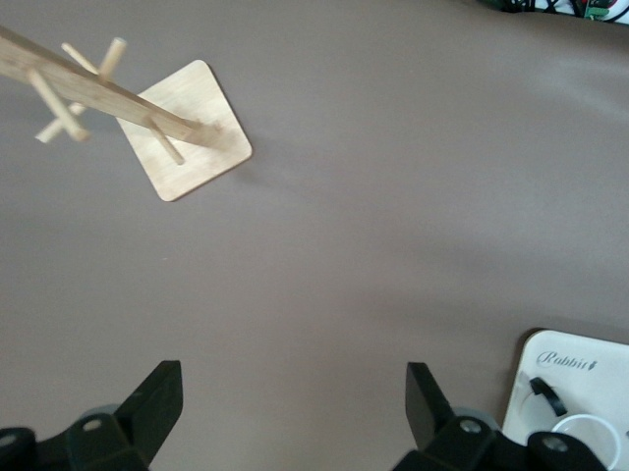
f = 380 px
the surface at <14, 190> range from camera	603 mm
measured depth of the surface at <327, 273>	589 mm
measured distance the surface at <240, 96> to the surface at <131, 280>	336 mm
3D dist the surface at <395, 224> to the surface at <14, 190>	605 mm
